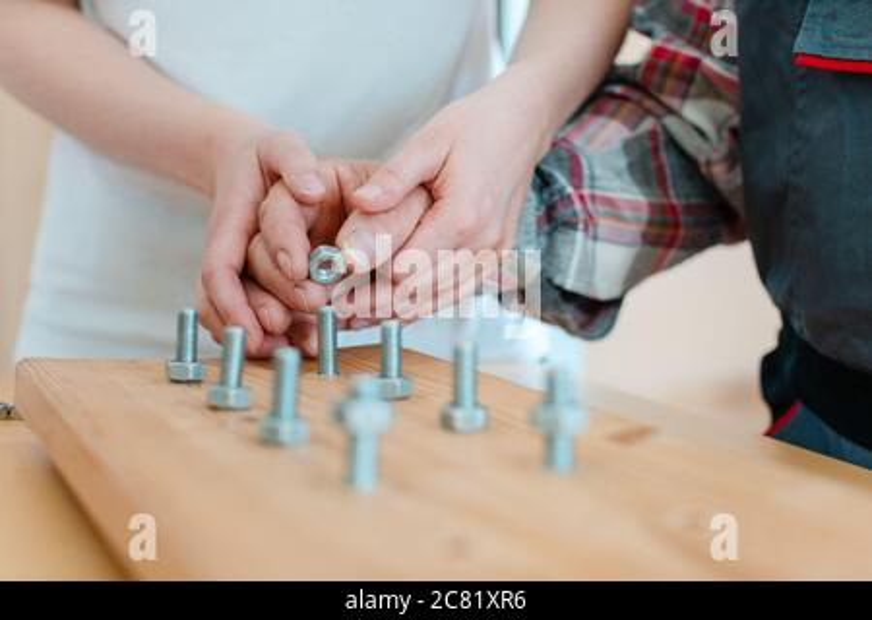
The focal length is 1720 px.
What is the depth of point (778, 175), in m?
1.010
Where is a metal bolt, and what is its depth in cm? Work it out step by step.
Pixel: (363, 433)
Endpoints: (361, 491), (367, 378)
Size in the image = sqrt((367 - 361)**2 + (491 - 378)**2) = 113 px
True size ~ 4.7 cm
Distance from the camera = focal length * true size / size in the image = 1720 * 4.7 / 113 = 71.5 cm
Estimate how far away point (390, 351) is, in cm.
88.0
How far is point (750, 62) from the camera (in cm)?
103.7
